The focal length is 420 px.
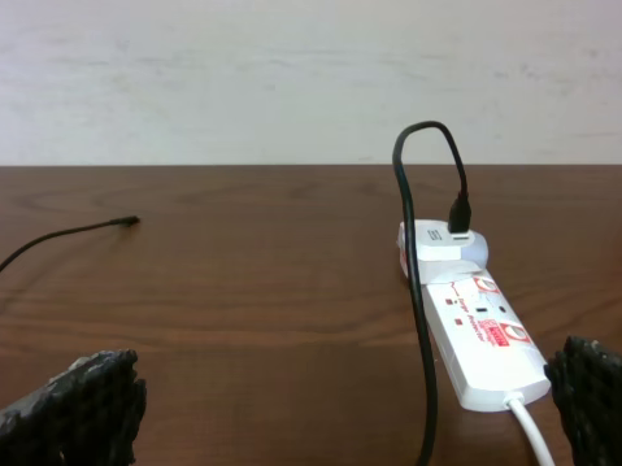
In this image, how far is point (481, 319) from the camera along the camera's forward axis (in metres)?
0.31

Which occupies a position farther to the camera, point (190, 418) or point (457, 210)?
point (457, 210)

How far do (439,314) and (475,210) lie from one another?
0.23 m

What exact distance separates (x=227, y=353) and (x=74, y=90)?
0.44 m

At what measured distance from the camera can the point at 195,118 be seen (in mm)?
579

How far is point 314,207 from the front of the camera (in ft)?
1.68

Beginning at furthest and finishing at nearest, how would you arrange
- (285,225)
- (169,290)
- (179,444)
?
(285,225) → (169,290) → (179,444)

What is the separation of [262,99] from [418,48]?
0.21 meters

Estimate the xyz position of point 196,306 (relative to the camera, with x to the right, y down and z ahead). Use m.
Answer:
(-0.096, 0.062, 0.362)

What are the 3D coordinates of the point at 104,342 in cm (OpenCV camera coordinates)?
(-15.6, 8.3, 32.8)

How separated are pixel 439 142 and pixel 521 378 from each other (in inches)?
16.55

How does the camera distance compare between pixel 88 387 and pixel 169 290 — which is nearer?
pixel 88 387

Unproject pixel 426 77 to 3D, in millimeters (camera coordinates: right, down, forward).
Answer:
(155, -209, 555)

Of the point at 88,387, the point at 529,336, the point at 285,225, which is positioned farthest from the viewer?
the point at 285,225

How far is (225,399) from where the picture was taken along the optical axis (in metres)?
0.28

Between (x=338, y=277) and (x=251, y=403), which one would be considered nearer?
(x=251, y=403)

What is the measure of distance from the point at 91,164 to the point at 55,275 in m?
0.27

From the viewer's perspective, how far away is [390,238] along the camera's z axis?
1.489 feet

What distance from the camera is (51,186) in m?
0.56

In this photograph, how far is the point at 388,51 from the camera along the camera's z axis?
537 millimetres

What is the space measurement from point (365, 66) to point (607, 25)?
320mm

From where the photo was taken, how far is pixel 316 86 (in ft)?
1.84

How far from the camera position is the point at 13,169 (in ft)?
1.97
